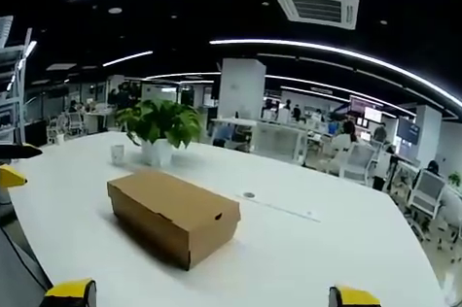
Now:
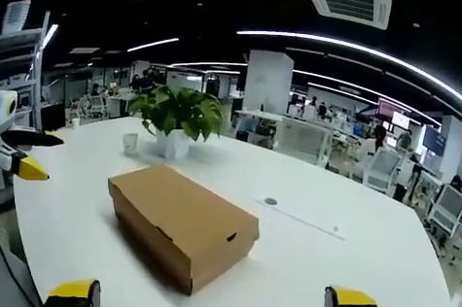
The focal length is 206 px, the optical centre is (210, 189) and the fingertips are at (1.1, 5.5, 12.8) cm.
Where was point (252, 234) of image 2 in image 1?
[235, 216]
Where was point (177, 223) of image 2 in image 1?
[174, 210]
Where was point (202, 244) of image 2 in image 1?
[196, 221]
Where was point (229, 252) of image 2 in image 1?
[217, 232]
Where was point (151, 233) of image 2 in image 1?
[151, 221]
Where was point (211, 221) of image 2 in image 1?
[201, 207]
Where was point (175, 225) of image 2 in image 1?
[173, 212]
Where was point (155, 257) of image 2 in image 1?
[154, 242]
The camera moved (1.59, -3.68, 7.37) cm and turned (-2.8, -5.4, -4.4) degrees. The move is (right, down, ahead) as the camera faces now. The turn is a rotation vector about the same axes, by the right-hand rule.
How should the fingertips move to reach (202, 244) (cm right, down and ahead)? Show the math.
In image 1: (196, 221)
Lens distortion: small
Without the rotation = (196, 221) rotated by (2.8, 5.4, 4.4) degrees = (213, 210)
Parallax in y = 210 − 244 = -34 px
Pixels from centre = 210 − 189 = 21 px
Depth = (focal length × move down − pixels from centre × move ahead) ÷ parallax = (206 × (-3.68) − 21 × 7.37) ÷ (-34) = (-758.08 − 154.77) ÷ (-34) = -912.85 ÷ (-34) = 26.8 cm
Right of the camera = (x − centre x) × depth ÷ focal length = (202 − 210) × 26.8 ÷ 206 = -1.0 cm
Down from the camera = (y − centre y) × depth ÷ focal length = (244 − 189) × 26.8 ÷ 206 = 7.2 cm
From the fingertips = (right, down, depth) − fingertips = (-1.0, 7.2, 26.8) − (1.1, 5.5, 12.8) = (-2.1, 1.7, 14.0) cm
Between the fingers? no
